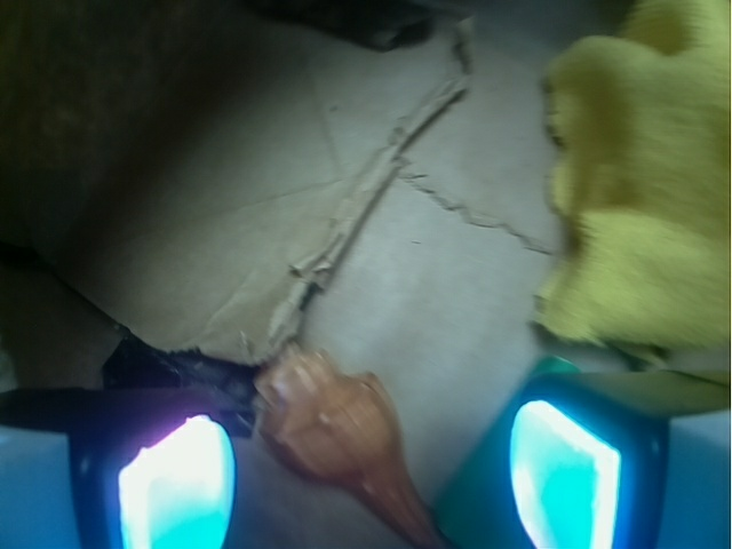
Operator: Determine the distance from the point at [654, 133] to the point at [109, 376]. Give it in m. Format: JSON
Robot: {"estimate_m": 0.18}
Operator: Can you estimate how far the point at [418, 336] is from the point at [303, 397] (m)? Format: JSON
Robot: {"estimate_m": 0.04}
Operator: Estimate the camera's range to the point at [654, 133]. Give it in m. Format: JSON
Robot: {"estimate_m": 0.09}
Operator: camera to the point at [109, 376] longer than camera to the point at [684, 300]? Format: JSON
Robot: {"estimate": true}
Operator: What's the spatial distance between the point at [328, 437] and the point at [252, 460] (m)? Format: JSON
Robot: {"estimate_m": 0.04}
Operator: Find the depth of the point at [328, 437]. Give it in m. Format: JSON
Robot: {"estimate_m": 0.09}
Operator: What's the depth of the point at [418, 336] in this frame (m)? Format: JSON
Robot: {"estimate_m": 0.12}
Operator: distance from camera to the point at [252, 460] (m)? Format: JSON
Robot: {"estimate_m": 0.12}
